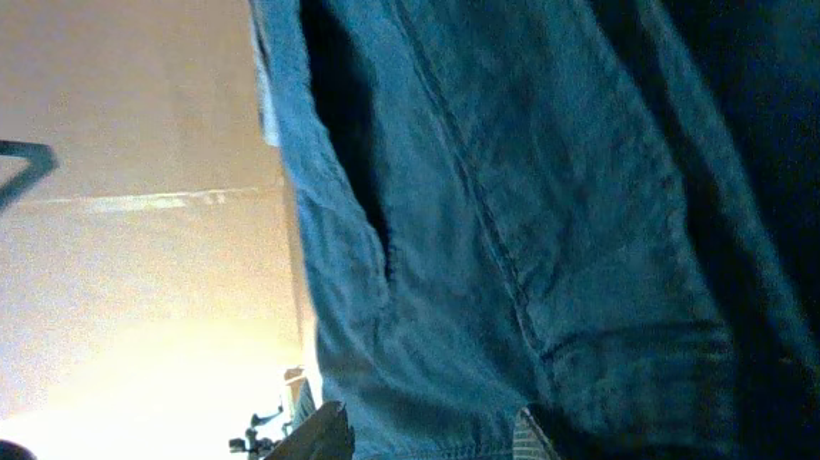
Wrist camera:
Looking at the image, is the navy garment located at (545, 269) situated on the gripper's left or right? right
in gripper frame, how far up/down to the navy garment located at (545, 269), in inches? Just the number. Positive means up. 1.1
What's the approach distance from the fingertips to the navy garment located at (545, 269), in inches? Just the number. 0.6
